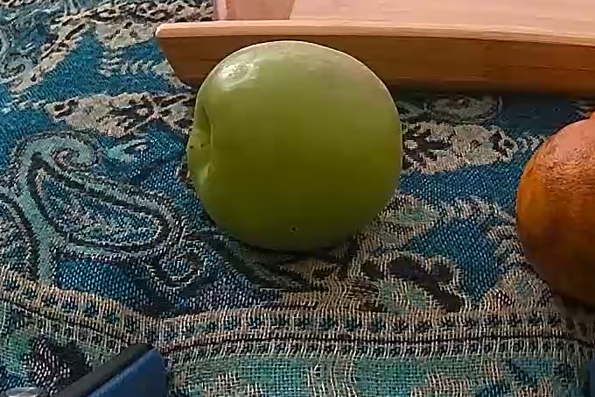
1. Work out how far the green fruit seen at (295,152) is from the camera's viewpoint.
15.3 cm.
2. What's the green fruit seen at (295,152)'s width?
5.4 cm.
